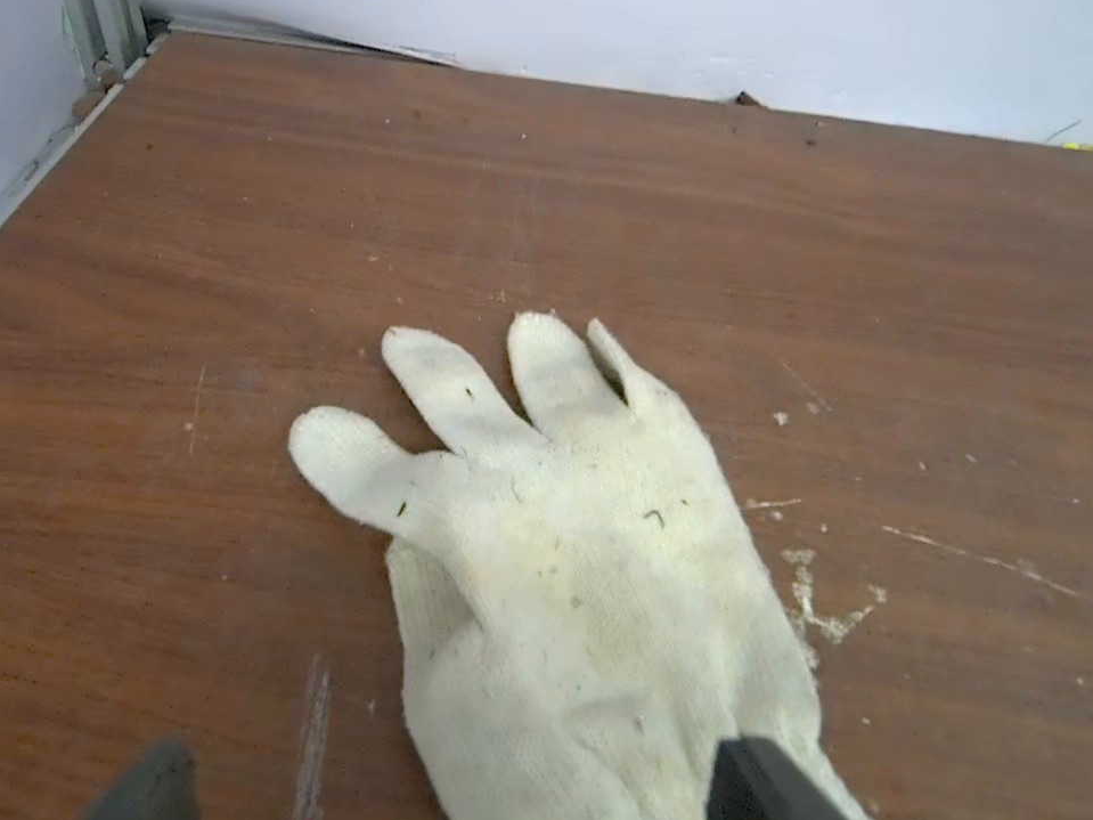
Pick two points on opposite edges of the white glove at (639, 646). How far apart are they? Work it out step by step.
Physical size ≈ 10.6 cm
Opposite edges: (418, 756), (772, 580)
Apparent size = √((772 − 418)² + (756 − 580)²) = 395 px
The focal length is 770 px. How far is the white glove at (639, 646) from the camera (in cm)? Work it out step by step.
Distance = focal length × physical size ÷ apparent size = 770 × 10.6 ÷ 395 = 20.7 cm
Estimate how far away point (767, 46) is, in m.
0.41
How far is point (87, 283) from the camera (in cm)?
29.7
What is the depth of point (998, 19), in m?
0.39
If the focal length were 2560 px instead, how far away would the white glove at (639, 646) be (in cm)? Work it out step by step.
Distance = focal length × physical size ÷ apparent size = 2560 × 10.6 ÷ 395 = 68.7 cm
